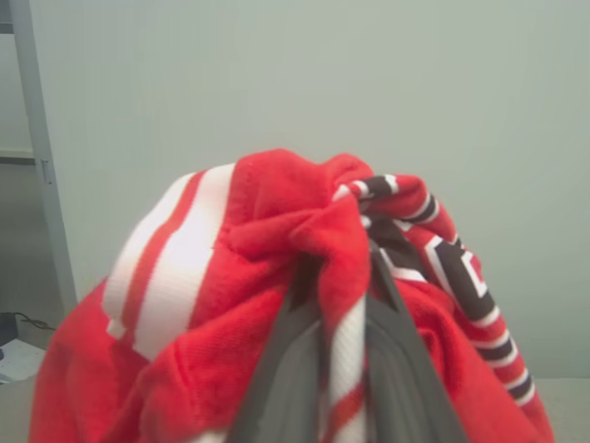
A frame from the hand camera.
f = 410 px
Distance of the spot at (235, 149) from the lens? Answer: Approx. 586 mm.
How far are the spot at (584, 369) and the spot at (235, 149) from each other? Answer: Approx. 710 mm.
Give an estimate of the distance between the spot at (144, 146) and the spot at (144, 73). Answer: Approx. 98 mm.
